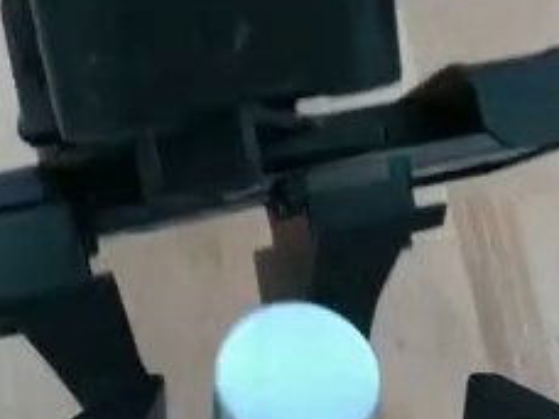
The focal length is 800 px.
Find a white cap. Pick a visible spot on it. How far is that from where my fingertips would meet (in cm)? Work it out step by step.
Where the fingertips would meet: at (312, 401), depth ≈ 11.0 cm
White cap: at (300, 371), depth ≈ 10.6 cm
Ahead = object depth - fingertip depth = 10.6 - 11.0 = -0.4 cm
Right of the fingertips ≈ -0.2 cm
Down from the fingertips ≈ -0.5 cm
Total distance = √(ahead² + right² + down²) = √((-0.4)² + (-0.2)² + (-0.5)²) = 0.7 cm
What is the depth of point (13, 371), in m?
0.267
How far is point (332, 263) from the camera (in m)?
0.158
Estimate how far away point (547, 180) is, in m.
0.329
